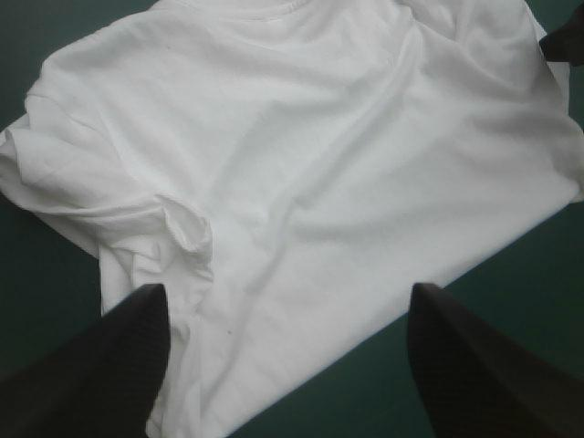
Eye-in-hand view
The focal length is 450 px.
Input: Can you see the T-shirt? Return a boolean.
Output: True
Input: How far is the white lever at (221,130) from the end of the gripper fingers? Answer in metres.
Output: I can't tell, because I don't see any white lever.
